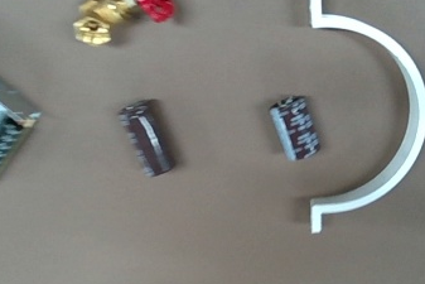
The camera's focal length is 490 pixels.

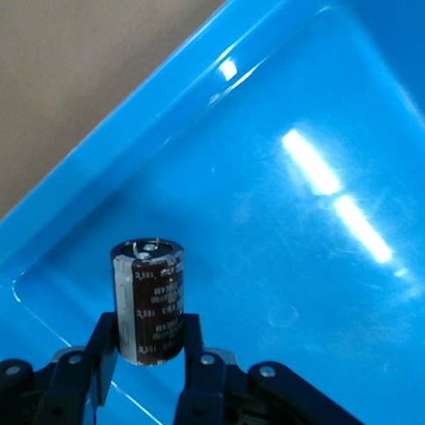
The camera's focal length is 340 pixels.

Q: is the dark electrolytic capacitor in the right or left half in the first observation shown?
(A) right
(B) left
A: A
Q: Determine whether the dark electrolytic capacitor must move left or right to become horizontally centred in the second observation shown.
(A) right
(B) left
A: A
